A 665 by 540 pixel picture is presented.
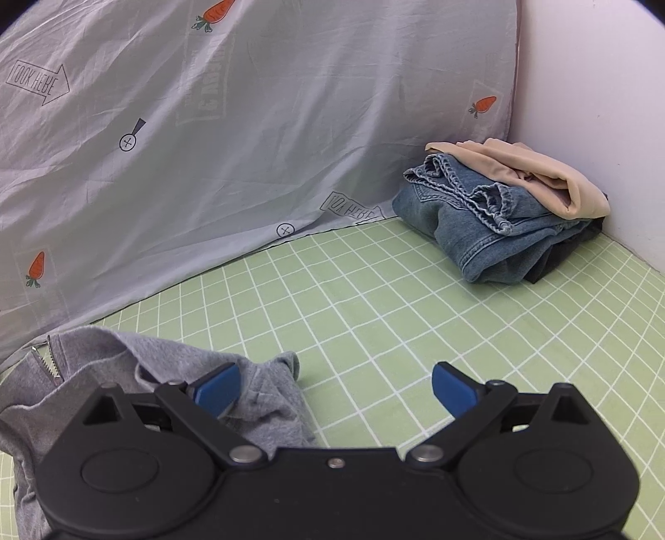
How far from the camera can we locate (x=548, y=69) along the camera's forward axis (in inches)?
15.05

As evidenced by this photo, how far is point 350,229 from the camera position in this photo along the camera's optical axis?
1.669ft

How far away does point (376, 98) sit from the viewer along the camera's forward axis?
1.326 ft

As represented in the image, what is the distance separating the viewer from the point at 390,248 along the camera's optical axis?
0.453 meters

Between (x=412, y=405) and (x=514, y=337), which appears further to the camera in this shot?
(x=514, y=337)

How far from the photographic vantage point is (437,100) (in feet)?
1.415

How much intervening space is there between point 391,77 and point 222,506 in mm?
505

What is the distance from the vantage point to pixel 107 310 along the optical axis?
403 millimetres

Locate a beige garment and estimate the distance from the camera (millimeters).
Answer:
(536, 175), 331 millimeters

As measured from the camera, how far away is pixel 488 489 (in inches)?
1.64

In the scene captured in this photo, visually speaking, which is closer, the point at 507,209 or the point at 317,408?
the point at 317,408

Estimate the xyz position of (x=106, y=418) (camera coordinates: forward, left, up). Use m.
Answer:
(0.067, 0.069, -0.039)

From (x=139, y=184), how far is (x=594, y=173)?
0.778 metres

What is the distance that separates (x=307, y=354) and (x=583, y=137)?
60.9cm

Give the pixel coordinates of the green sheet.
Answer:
(415,324)

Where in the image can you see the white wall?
[602, 104]

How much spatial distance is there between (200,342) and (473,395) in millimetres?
334

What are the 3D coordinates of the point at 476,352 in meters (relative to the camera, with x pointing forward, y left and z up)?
(0.288, -0.140, -0.065)

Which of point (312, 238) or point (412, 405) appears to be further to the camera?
point (312, 238)

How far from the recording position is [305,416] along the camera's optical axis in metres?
0.259
